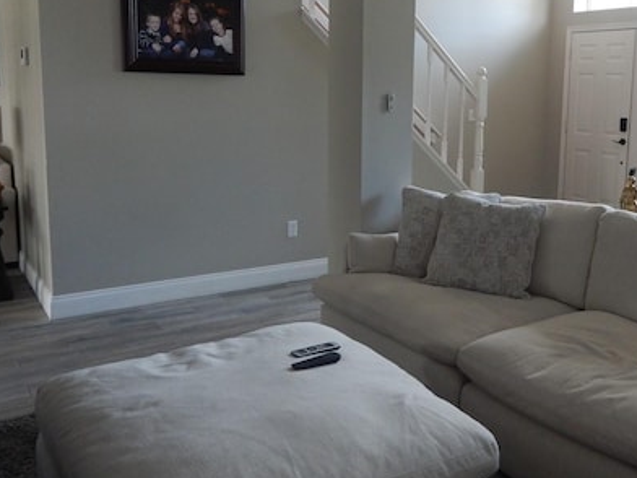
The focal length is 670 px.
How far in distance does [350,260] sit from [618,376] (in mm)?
1615

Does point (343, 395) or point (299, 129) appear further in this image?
point (299, 129)

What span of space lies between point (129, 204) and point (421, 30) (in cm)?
243

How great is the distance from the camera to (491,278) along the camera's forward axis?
9.38 ft

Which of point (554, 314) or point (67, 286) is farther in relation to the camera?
point (67, 286)

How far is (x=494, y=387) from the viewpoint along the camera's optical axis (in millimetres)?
2197

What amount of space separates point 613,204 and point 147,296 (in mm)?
4376

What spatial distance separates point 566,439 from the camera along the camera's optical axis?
2.01 meters

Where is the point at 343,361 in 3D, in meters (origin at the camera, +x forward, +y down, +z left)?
(2.12, 0.38, -0.08)

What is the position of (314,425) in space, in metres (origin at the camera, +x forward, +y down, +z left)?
(1.71, 0.46, 0.00)

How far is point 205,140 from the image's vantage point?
431 centimetres

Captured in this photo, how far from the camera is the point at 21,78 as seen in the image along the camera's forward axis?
4.43 metres

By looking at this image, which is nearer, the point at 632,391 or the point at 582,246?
the point at 632,391

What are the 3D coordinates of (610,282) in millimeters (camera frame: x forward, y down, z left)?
(2556, 174, -1159)

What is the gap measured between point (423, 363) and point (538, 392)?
0.63m

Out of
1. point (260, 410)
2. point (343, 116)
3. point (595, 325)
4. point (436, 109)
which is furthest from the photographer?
point (436, 109)

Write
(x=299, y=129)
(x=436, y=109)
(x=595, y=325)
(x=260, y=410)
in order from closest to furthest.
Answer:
(x=260, y=410) → (x=595, y=325) → (x=299, y=129) → (x=436, y=109)

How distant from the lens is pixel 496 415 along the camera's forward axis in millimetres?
2261

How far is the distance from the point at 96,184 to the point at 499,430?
279 cm

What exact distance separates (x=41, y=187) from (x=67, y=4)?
1073 millimetres

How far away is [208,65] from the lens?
13.7ft

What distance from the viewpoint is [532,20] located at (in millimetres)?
6418

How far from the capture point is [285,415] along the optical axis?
1758 millimetres
